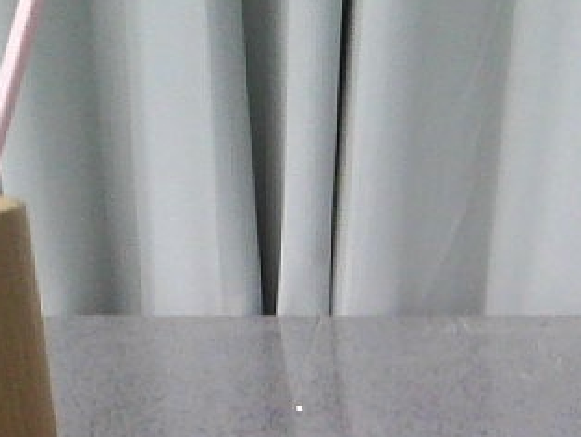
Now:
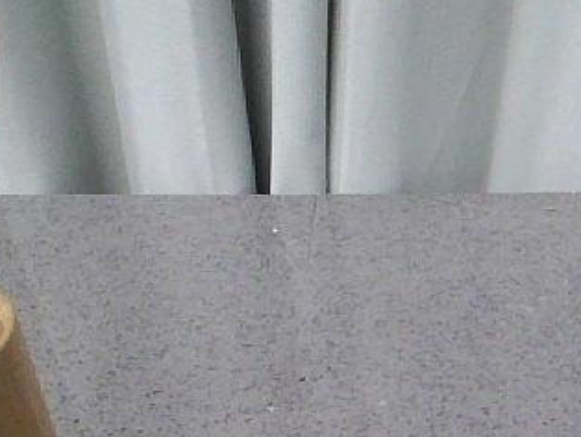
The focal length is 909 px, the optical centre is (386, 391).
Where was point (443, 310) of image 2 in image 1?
[439, 375]
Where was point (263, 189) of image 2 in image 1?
[270, 311]
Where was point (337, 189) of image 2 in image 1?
[339, 309]
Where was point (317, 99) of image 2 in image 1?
[322, 222]
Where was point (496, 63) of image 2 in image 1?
[486, 202]
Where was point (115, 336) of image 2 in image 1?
[114, 390]
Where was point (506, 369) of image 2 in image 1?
[503, 408]
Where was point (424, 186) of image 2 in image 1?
[422, 312]
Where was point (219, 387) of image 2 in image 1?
[213, 418]
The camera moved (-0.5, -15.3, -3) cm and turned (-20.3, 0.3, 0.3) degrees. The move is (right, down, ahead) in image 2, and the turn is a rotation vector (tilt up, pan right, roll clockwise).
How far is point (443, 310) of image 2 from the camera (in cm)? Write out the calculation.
Same point in image 1: (439, 375)
Lens distortion: small
Without the rotation = (439, 375) rotated by (20.3, -0.3, -0.3) degrees = (437, 36)
Parallax in y = 36 − 310 = -274 px
Pixels from centre = 36 − 391 = -355 px
Depth = (focal length × move down − pixels from centre × move ahead) ÷ parallax = (909 × (-15.3) − (-355) × (-3)) ÷ (-274) = (-13907.7 − 1065) ÷ (-274) = -14972.7 ÷ (-274) = 54.6 cm
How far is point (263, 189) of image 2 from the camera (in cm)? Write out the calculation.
Same point in image 1: (270, 311)
Lens distortion: small
Without the rotation = (270, 311) rotated by (20.3, -0.3, -0.3) degrees = (252, -39)
Parallax in y = -39 − 189 = -228 px
Pixels from centre = -39 − 391 = -430 px
Depth = (focal length × move down − pixels from centre × move ahead) ÷ parallax = (909 × (-15.3) − (-430) × (-3)) ÷ (-228) = (-13907.7 − 1290) ÷ (-228) = -15197.7 ÷ (-228) = 66.7 cm
